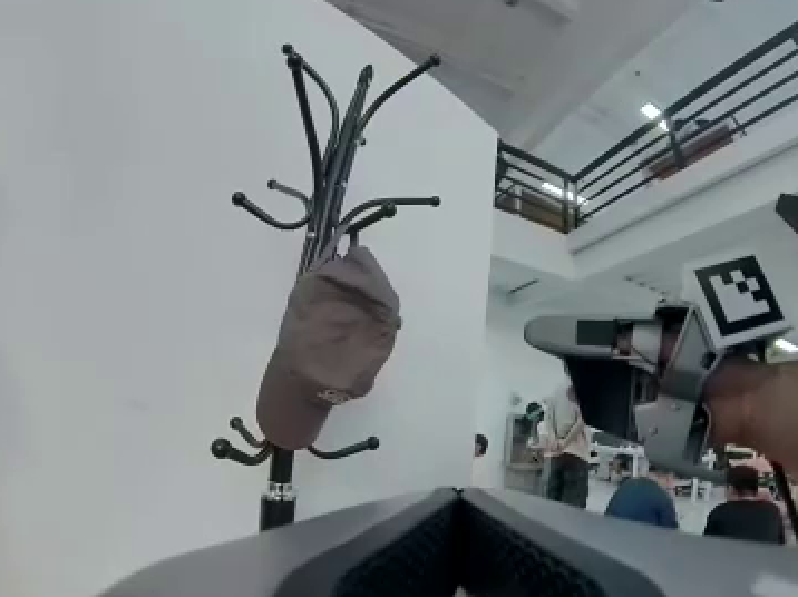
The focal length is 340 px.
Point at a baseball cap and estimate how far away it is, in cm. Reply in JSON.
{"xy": [342, 308], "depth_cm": 39.2}
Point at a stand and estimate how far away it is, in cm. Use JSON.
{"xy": [324, 221], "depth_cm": 49.0}
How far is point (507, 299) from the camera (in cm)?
404.4
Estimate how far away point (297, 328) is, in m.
0.381
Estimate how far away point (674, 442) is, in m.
0.194
